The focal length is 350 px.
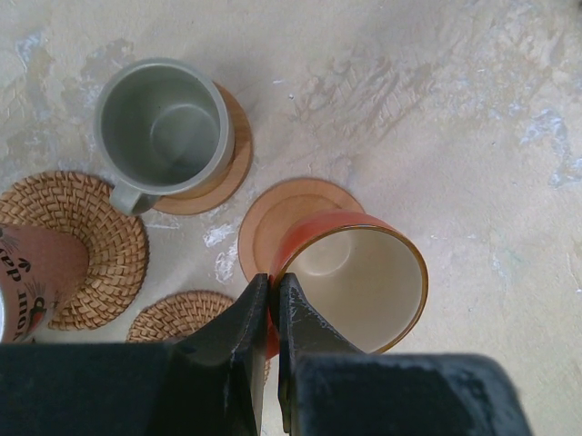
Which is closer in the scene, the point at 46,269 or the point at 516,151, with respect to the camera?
the point at 46,269

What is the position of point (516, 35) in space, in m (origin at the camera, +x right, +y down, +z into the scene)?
(0.147, -0.123, 0.232)

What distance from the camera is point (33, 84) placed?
22.5cm

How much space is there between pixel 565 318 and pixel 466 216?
10.7cm

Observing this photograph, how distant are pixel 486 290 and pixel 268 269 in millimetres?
155

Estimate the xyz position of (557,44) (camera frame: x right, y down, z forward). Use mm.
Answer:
(175, -118, 233)

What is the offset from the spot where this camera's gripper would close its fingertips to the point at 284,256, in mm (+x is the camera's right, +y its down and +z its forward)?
(4, -11, -14)

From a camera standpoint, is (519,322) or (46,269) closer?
(46,269)

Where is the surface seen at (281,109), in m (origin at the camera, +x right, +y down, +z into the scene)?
(-0.009, -0.073, 0.232)

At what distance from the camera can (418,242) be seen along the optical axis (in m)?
0.244

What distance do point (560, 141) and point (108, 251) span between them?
0.314m

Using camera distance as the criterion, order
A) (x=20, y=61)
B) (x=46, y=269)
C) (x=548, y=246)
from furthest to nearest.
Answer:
(x=548, y=246), (x=20, y=61), (x=46, y=269)

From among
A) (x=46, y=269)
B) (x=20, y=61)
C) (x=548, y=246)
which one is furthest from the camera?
(x=548, y=246)

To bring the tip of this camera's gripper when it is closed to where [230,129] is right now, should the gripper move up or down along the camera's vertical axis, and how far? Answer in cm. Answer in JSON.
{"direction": "up", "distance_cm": 7.3}

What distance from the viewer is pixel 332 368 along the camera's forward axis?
0.106 ft

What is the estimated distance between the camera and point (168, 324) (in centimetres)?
23.9

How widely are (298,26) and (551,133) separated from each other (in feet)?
0.609

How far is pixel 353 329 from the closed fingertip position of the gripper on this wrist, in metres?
0.045

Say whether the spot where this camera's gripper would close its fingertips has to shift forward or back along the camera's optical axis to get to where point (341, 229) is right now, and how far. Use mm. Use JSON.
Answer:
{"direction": "back", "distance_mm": 20}

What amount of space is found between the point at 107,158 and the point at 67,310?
0.127 meters

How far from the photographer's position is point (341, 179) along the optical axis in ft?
0.780

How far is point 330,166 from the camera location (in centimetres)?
23.7

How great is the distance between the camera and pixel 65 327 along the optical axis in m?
0.237

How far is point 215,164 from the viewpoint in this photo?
6.92 inches

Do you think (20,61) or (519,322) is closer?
(20,61)

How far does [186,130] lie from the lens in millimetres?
219
